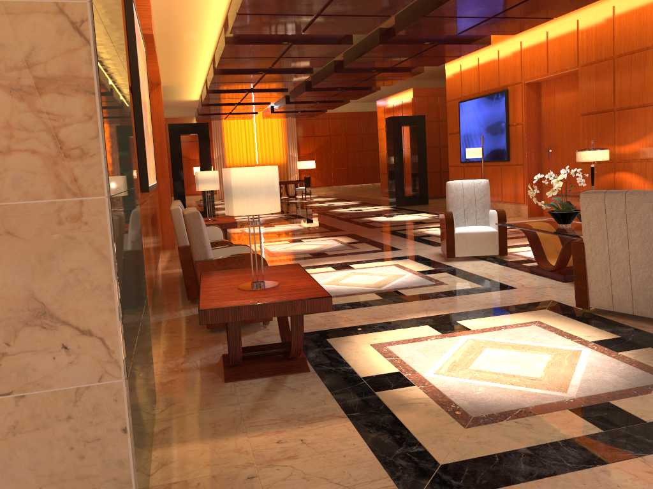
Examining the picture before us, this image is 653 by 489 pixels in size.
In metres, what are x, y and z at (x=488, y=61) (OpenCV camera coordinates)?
(3.47, -3.44, 12.08)

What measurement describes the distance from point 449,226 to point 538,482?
4.87 m

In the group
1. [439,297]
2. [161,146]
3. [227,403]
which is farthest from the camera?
[161,146]

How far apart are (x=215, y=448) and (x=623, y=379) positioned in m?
2.19

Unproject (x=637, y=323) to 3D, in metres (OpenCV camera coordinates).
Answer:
(2.24, 0.73, 4.07)

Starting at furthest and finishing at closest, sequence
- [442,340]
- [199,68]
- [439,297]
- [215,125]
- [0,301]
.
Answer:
[215,125]
[199,68]
[439,297]
[442,340]
[0,301]

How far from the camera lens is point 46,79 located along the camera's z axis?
1.71 m

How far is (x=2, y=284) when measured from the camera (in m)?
1.72

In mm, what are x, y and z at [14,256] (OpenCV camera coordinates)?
(-951, 105, 1725)

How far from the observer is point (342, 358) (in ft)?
12.1

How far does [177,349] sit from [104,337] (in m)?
2.34

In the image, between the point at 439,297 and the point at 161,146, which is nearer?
the point at 439,297

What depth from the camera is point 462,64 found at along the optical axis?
13158mm

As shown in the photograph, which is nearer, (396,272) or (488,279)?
(488,279)

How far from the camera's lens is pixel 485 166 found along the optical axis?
12540 millimetres

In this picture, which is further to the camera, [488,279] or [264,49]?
[264,49]

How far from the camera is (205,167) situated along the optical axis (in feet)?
46.8

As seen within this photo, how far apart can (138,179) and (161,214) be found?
563 centimetres

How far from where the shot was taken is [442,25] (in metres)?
8.59

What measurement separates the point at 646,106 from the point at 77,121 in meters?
8.54

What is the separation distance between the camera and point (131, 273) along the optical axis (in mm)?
2285

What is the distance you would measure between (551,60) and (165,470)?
985 cm

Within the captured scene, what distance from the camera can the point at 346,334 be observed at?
4181 mm
